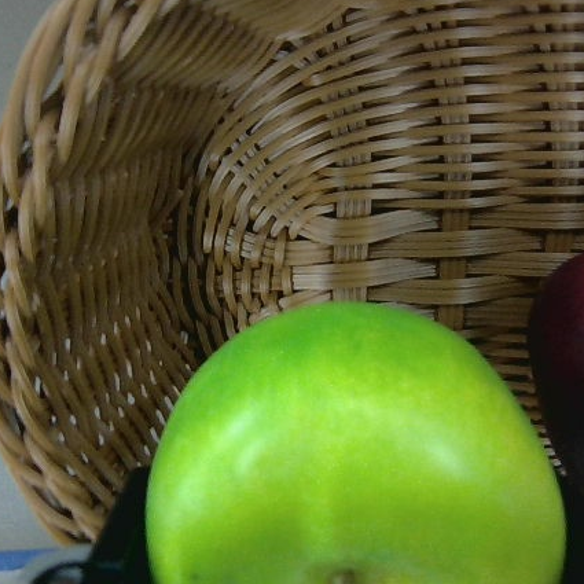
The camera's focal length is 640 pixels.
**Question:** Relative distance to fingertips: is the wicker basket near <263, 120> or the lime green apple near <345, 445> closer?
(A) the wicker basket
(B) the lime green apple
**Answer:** (B) the lime green apple

